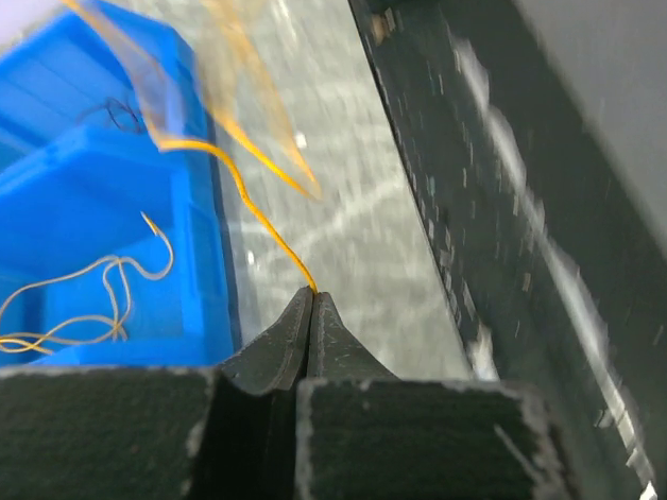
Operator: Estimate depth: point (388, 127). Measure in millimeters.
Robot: 320
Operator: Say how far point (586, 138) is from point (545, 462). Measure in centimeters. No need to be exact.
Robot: 28
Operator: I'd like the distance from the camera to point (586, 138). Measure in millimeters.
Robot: 256
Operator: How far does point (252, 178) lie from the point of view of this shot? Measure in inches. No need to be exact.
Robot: 14
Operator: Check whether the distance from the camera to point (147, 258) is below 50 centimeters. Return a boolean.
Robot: True
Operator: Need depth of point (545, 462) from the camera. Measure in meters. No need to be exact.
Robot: 0.03
